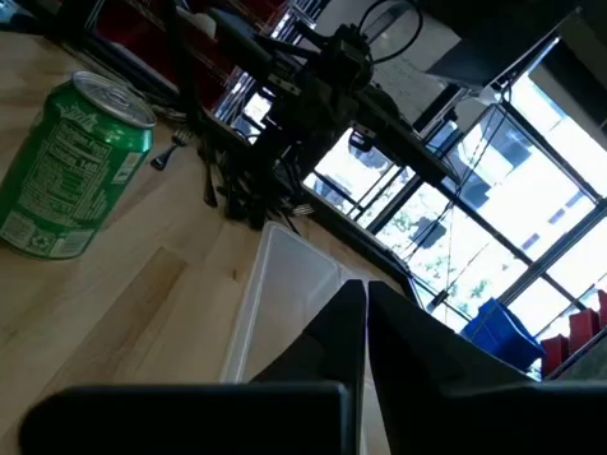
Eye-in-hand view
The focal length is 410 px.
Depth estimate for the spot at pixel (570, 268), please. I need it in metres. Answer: approximately 3.367 metres
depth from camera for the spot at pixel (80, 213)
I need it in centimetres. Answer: approximately 29.4 centimetres
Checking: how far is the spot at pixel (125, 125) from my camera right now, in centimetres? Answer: approximately 27.4 centimetres
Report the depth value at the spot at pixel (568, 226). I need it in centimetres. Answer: approximately 330.2 centimetres
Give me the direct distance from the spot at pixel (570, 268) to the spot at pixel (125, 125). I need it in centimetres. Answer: approximately 391.2 centimetres
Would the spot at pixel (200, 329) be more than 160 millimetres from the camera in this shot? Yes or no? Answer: yes
